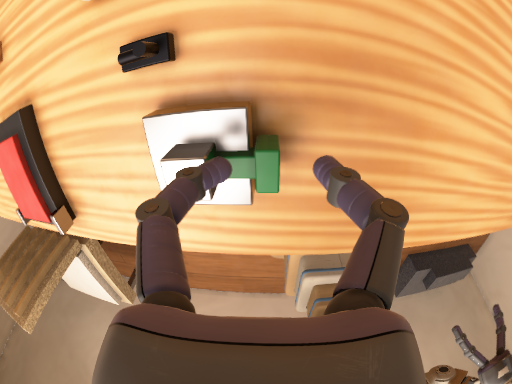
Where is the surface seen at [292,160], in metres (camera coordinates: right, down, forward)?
(0.034, -0.030, 0.199)

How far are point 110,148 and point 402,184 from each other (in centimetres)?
33.3

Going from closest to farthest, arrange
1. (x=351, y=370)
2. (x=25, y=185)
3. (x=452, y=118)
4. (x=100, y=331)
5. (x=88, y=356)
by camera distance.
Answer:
(x=351, y=370) → (x=452, y=118) → (x=25, y=185) → (x=88, y=356) → (x=100, y=331)

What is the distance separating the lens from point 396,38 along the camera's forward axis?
123mm

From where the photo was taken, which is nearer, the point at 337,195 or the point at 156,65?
the point at 337,195

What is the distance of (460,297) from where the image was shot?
4.158 ft

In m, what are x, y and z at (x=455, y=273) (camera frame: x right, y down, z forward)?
(1.634, 0.668, 1.117)

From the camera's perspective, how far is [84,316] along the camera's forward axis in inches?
52.69

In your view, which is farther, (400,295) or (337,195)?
(400,295)

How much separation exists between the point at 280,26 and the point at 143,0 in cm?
12.6

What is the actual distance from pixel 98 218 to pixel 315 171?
12.44 inches

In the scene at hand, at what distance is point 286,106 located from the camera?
17.1 cm

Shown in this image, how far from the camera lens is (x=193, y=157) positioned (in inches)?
5.53

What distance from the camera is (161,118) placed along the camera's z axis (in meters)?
0.153

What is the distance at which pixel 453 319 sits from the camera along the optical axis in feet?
3.666

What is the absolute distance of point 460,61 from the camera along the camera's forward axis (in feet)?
0.382

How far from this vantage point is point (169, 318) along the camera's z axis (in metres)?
0.042

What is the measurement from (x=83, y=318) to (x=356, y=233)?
7.802 feet

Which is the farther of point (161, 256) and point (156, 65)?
point (156, 65)

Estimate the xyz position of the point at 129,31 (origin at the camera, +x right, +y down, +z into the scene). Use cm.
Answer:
(-11.5, -14.6, 13.2)

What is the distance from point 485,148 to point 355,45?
0.761 ft

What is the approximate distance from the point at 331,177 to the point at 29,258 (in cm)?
129.3

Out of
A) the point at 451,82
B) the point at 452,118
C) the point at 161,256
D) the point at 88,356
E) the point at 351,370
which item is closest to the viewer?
the point at 351,370
